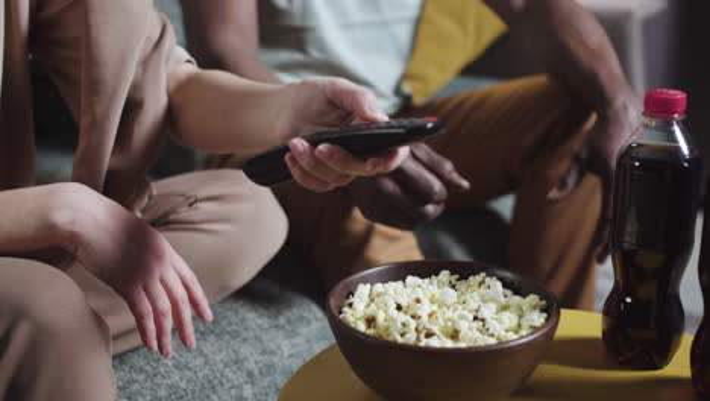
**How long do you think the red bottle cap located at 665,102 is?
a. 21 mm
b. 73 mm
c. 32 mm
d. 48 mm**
c. 32 mm

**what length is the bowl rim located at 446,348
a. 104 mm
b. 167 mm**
b. 167 mm

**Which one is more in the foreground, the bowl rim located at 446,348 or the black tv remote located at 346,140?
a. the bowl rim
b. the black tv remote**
a. the bowl rim

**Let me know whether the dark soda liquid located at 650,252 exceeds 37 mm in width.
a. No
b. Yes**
b. Yes

